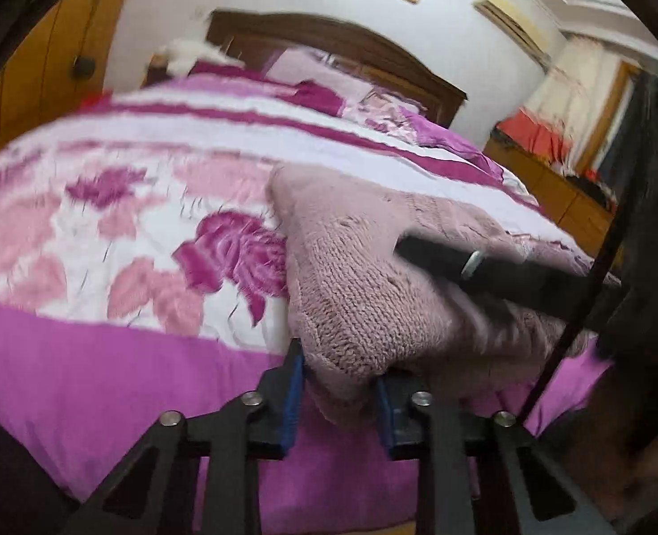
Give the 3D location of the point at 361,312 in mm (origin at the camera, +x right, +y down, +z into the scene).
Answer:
(12, 17, 101)

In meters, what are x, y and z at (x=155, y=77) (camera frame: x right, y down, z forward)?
(-1.151, -1.254, 1.198)

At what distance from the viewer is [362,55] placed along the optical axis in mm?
1549

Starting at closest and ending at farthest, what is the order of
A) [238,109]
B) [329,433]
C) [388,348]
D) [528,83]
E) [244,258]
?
[388,348], [329,433], [244,258], [238,109], [528,83]

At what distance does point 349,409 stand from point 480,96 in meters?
2.69

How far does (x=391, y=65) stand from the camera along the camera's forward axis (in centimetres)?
161.2

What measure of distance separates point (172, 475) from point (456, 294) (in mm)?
118

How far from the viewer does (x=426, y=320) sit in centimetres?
9.8

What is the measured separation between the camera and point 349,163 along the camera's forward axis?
0.43 metres

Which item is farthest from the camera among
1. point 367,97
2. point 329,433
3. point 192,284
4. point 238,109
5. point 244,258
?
point 367,97

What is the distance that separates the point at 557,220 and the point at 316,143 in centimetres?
182.3

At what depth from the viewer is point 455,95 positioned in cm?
178.8

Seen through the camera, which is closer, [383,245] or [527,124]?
[383,245]

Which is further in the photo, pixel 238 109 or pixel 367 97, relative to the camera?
pixel 367 97

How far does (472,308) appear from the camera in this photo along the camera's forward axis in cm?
10.5

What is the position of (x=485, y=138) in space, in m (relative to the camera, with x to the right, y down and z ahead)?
(1.461, -1.237, 2.083)

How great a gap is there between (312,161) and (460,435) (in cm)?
38.4

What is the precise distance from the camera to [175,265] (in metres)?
0.15

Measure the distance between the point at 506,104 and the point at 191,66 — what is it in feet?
8.52

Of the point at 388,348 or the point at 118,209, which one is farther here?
the point at 118,209

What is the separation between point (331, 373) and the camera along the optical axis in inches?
3.73

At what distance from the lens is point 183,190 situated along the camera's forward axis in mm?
215

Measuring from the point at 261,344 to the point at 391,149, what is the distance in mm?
655
